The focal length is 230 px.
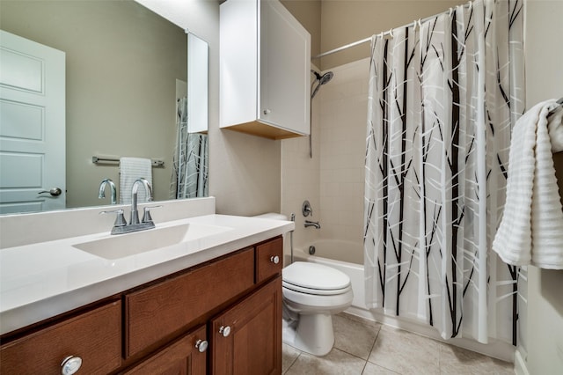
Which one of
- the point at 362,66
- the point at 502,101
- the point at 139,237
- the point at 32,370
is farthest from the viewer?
the point at 362,66

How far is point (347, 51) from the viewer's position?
232 centimetres

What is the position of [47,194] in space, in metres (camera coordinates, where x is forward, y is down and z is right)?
(0.79, 0.03, -0.79)

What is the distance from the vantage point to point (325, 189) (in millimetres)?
2484

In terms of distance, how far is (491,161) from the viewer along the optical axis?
4.10 feet

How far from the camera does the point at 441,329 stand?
4.37 feet

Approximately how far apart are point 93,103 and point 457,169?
1.77m

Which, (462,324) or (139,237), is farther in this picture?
(462,324)

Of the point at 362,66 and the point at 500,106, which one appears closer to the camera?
the point at 500,106

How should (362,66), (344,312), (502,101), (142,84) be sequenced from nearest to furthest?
1. (142,84)
2. (502,101)
3. (344,312)
4. (362,66)

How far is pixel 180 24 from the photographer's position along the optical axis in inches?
46.5

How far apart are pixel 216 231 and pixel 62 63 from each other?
81 centimetres

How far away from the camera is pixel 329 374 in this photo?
1.21 meters

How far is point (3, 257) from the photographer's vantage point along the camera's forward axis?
59 cm

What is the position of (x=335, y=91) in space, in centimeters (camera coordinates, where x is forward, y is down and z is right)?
(241, -100, 56)

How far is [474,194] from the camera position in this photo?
126 cm

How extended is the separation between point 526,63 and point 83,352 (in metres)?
2.01

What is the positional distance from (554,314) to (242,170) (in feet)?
5.16

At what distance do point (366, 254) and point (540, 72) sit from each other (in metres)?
1.25

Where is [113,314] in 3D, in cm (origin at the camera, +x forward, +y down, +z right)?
(46, 25, -33)

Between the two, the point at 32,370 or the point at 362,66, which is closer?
the point at 32,370

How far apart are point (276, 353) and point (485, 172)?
1.36 meters

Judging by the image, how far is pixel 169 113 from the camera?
1146 mm
